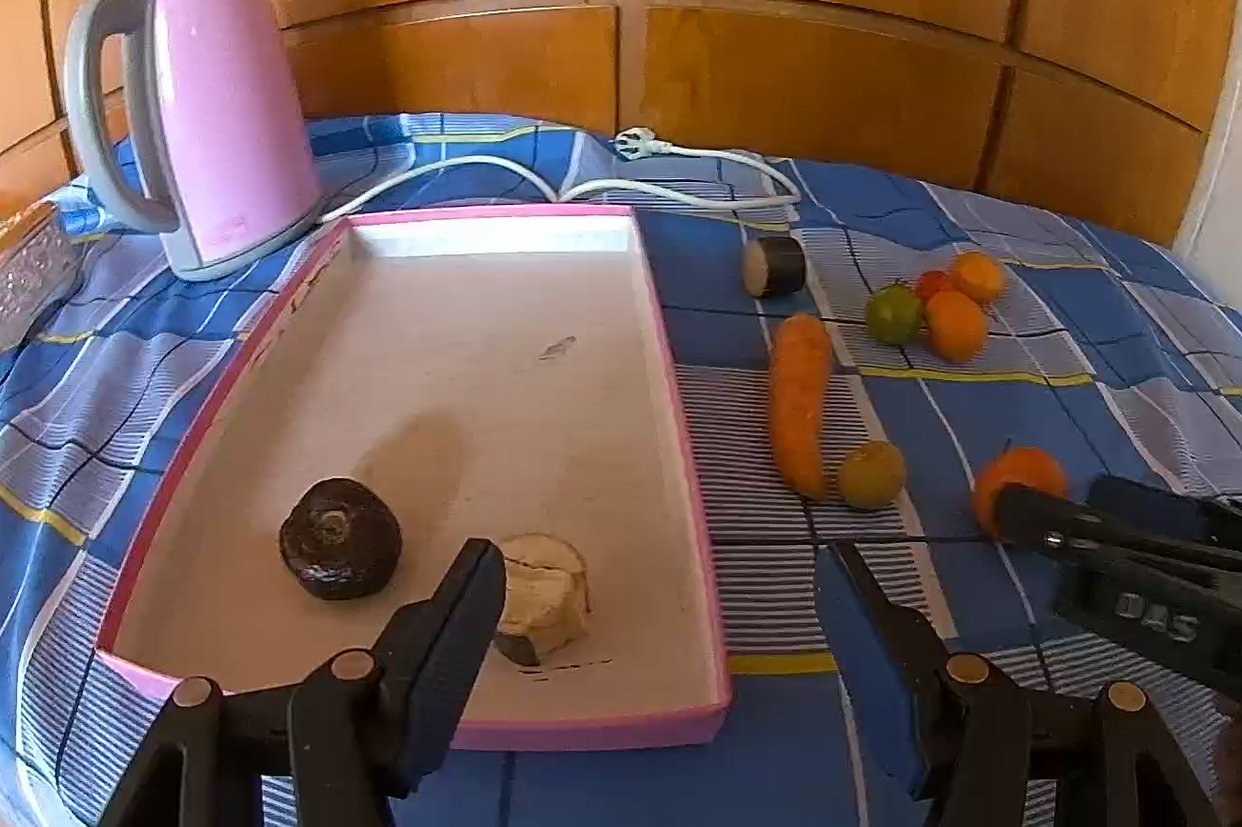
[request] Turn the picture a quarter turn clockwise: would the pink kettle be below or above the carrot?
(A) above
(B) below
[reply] (A) above
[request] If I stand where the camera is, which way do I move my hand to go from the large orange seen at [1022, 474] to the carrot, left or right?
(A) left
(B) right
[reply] (A) left
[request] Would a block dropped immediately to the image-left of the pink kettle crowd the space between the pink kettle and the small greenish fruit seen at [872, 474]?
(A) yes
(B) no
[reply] (B) no
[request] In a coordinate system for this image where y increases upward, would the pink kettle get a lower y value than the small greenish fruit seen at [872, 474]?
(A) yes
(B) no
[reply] (B) no
